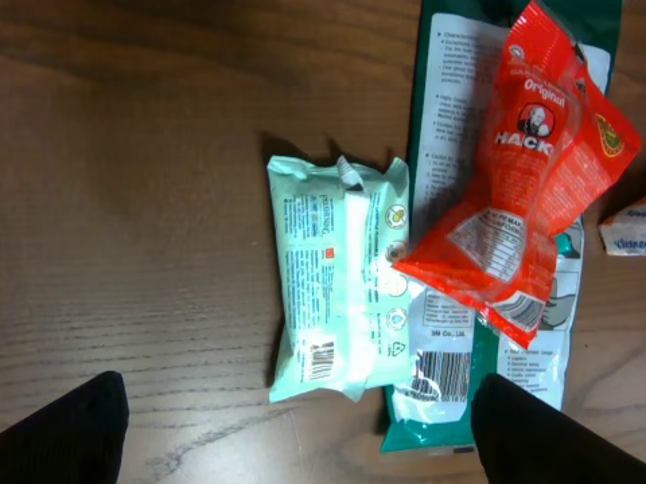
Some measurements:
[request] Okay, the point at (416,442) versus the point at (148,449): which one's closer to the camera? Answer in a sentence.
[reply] The point at (148,449) is closer to the camera.
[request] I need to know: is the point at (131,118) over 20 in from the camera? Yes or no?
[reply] No.
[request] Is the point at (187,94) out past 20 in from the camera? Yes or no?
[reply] No.
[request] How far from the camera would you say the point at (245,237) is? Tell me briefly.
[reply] About 9.2 in from the camera.
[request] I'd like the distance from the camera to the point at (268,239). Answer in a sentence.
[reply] That's 9.4 in.
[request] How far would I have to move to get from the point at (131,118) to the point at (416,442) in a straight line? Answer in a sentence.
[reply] My estimate is 9.8 in.
